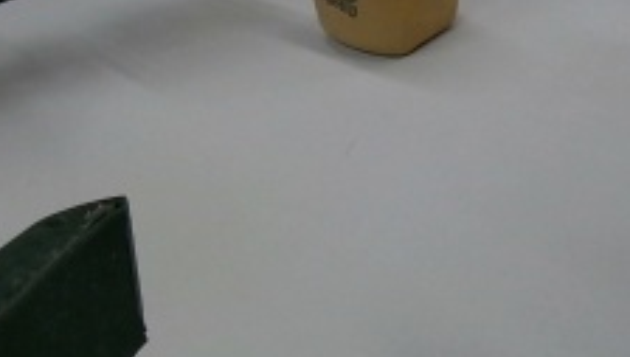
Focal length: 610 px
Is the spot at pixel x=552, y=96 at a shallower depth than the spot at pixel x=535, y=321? No.
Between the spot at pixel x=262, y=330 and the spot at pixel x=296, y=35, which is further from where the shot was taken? The spot at pixel x=296, y=35.
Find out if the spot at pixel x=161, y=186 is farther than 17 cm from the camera Yes.
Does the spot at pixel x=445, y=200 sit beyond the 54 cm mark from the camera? No.
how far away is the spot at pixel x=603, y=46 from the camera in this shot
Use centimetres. Approx. 29.7 cm.
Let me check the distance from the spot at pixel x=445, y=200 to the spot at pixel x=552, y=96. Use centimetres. Approx. 8.4 cm.
